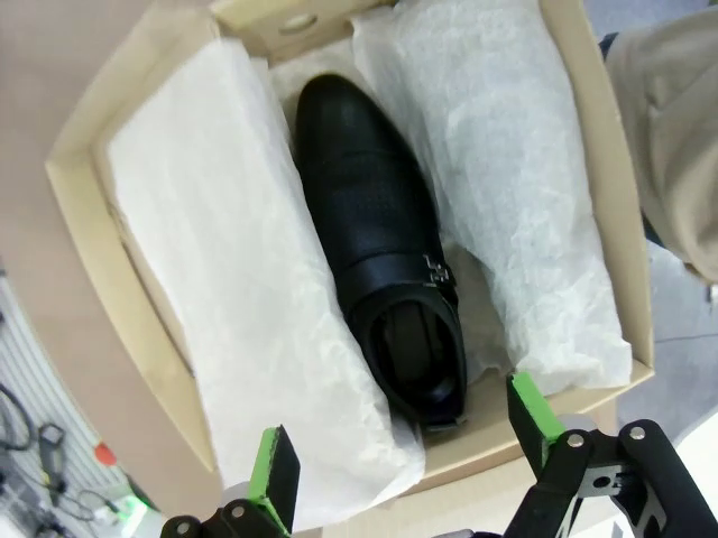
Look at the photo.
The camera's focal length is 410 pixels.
Could you check if pixel column 88, row 118 is closer to the camera than 17 cm? (Y/N)
N
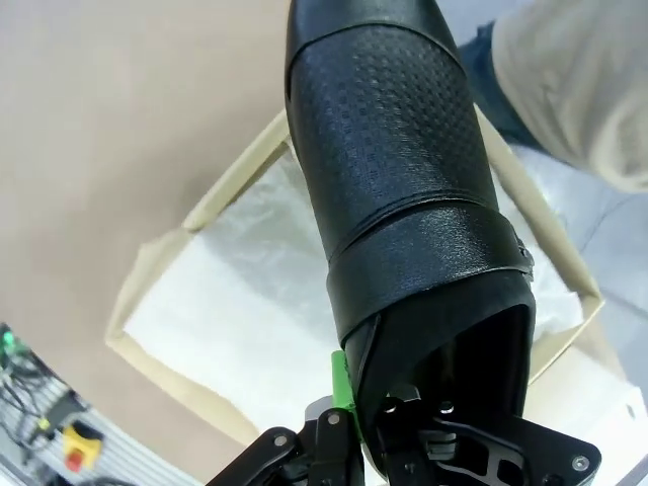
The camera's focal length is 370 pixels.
Could you check if pixel column 63, row 179 is closer to the camera than 60 cm? (Y/N)
Y
